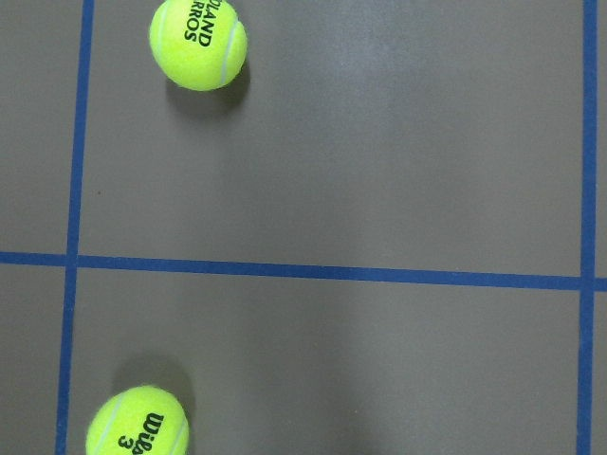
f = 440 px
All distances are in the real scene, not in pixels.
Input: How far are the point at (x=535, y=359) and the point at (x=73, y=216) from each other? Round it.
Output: about 0.38 meters
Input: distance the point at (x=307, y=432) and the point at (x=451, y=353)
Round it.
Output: about 0.13 meters
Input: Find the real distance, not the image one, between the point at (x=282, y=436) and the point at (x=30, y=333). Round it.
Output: about 0.22 meters
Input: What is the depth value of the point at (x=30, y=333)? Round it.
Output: about 0.36 meters
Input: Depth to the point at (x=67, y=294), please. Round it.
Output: about 0.36 meters
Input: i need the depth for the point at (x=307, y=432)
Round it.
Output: about 0.34 meters
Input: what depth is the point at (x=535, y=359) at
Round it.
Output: about 0.33 meters
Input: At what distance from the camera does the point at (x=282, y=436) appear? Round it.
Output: about 0.34 meters
